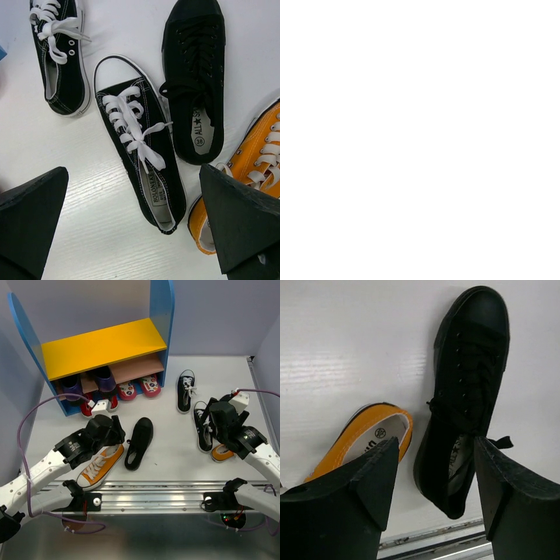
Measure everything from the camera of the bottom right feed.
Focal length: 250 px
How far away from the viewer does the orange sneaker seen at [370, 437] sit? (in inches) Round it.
10 in.
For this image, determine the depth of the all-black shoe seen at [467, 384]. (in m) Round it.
0.26 m.
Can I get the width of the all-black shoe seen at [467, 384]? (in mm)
65 mm.
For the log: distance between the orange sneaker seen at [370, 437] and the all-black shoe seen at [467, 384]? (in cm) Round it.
11 cm.
